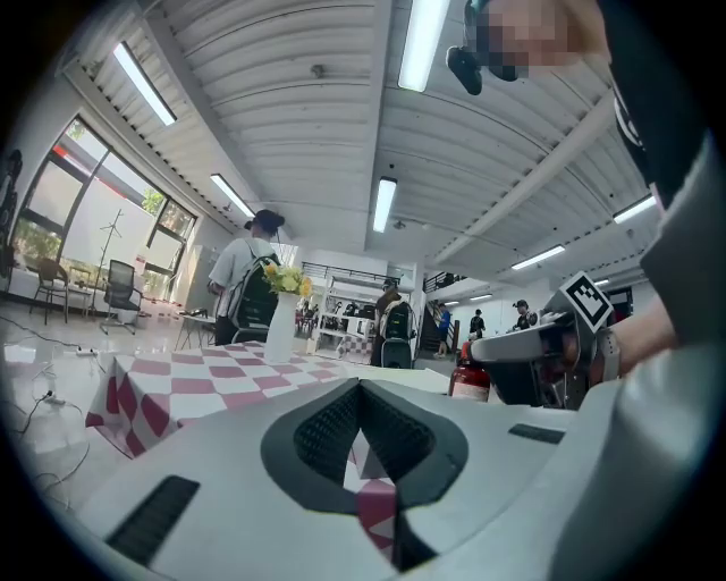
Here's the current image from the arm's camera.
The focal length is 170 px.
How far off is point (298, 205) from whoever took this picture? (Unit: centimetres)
Depth: 310.3 centimetres.
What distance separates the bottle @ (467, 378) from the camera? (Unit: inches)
The depth is 5.9 inches.
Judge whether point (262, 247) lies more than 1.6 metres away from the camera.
no
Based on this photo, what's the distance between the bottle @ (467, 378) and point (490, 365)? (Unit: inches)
Somewhere around 1.1 inches.
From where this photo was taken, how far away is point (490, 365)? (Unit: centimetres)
Roughly 14.0 centimetres from the viewpoint.
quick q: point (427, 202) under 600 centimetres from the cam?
yes
